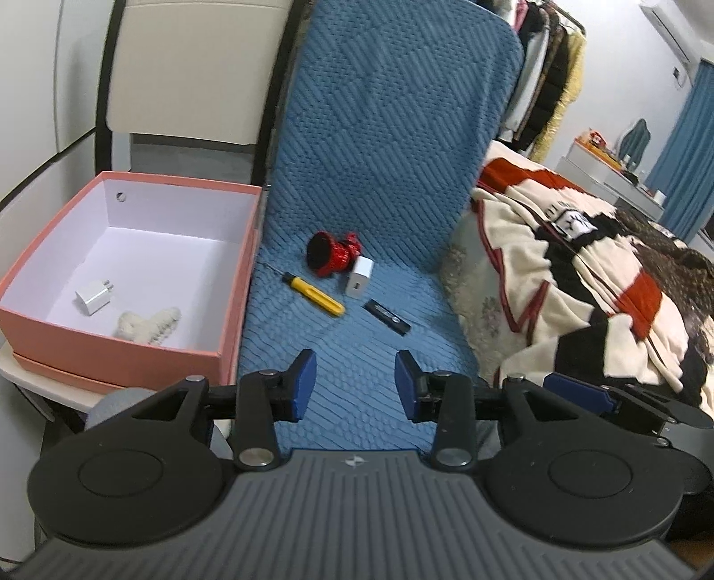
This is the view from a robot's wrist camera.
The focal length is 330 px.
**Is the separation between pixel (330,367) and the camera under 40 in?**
yep

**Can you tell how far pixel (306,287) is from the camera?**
21.0 in

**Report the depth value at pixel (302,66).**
16.9 in

